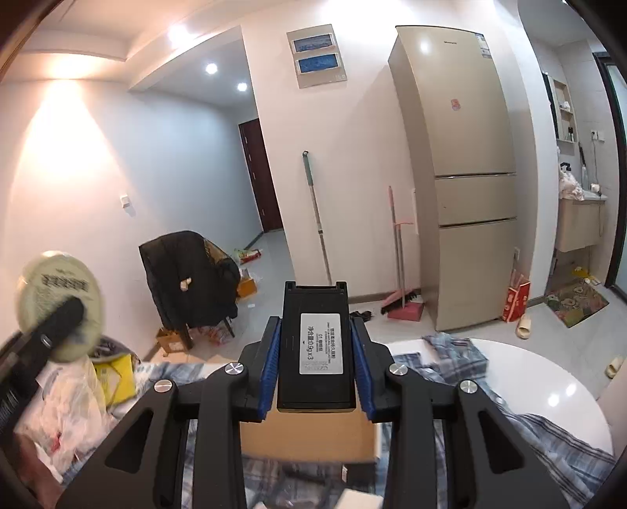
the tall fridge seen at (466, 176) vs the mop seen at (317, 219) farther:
mop
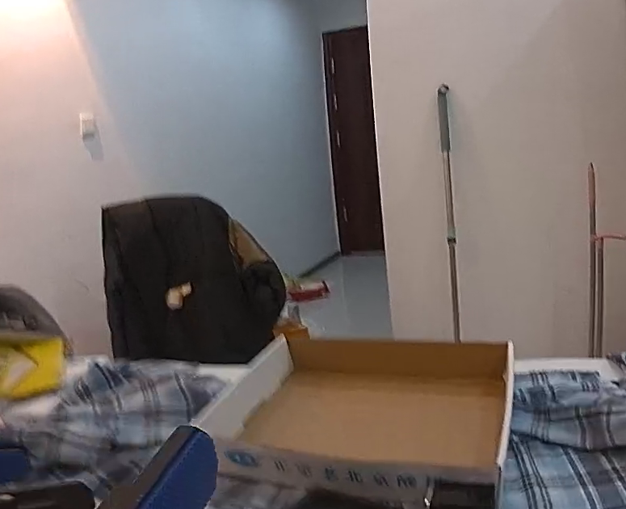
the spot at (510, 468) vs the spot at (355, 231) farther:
spot at (355, 231)
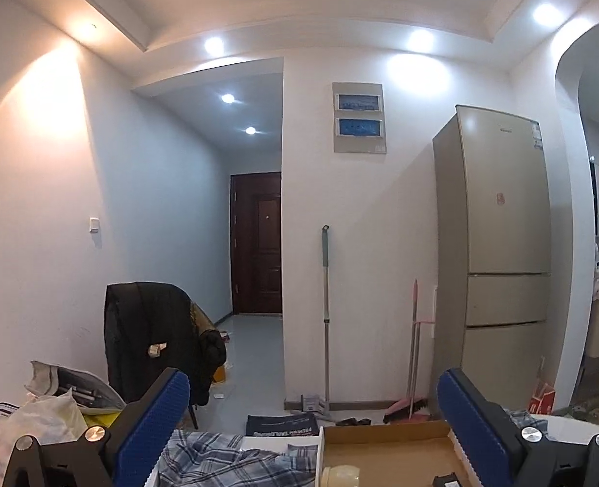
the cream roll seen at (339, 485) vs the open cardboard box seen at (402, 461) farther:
open cardboard box
